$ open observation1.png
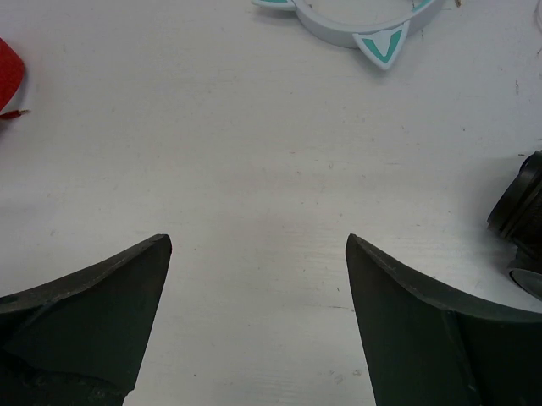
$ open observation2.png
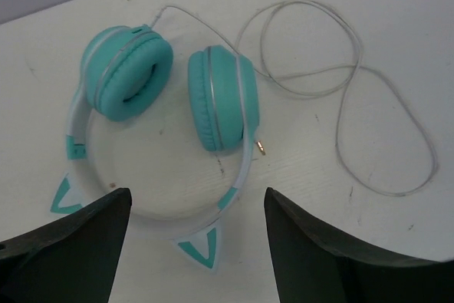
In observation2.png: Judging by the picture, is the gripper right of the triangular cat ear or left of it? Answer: Right.
